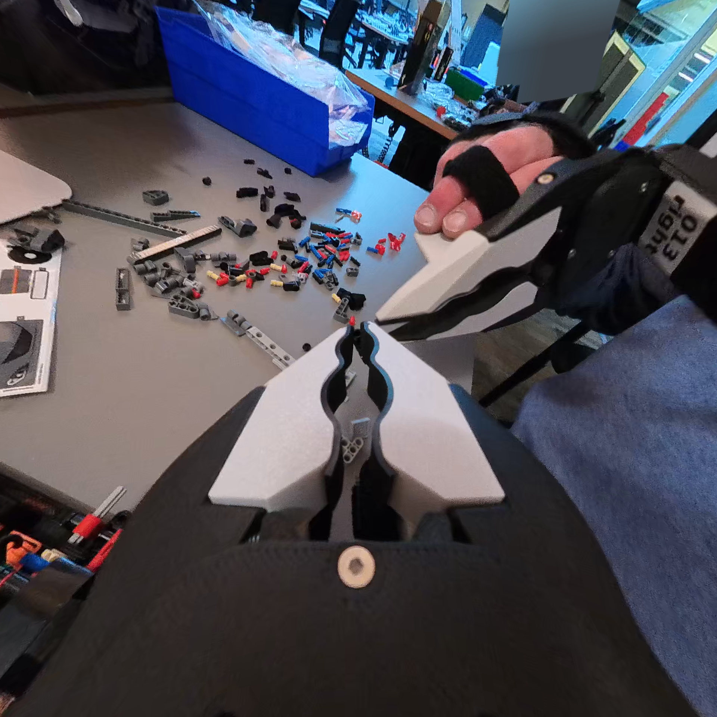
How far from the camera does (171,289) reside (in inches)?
10.31

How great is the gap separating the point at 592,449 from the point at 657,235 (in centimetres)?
17.3

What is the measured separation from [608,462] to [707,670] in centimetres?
11.7

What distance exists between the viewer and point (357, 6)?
2.42m

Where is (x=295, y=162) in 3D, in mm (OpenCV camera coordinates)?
(-103, -321, 493)

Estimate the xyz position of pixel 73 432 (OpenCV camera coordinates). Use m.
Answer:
(-0.168, 0.043, 0.177)

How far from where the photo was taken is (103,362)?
207 millimetres

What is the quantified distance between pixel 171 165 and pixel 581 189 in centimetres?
44.7

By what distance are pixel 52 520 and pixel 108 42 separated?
1.993ft

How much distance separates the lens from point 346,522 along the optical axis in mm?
199

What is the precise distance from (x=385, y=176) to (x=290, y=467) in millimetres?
687

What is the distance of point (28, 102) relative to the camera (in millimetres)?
355

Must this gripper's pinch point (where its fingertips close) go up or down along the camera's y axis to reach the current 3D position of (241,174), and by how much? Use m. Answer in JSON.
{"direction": "up", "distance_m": 0.245}

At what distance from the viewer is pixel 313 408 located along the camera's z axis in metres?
0.09

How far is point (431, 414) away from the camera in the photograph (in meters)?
0.08

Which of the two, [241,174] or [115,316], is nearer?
[115,316]

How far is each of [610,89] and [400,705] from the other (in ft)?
6.48

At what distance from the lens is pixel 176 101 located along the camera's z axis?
0.50 m

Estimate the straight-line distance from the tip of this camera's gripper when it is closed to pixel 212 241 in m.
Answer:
0.26

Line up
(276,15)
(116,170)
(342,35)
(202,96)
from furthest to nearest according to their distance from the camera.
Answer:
(342,35)
(276,15)
(202,96)
(116,170)

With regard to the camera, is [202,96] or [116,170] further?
[202,96]

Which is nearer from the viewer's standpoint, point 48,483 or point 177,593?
point 177,593

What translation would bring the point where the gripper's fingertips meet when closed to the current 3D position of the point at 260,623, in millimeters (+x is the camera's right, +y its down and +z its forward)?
(-14, 54, -108)

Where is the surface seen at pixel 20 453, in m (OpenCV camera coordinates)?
(-0.183, 0.051, 0.163)

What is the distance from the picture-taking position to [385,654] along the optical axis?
1.60 inches

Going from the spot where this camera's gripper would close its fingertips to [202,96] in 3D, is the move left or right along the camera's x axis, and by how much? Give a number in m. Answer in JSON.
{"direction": "left", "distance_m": 0.247}

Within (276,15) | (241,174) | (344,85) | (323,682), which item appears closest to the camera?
(323,682)
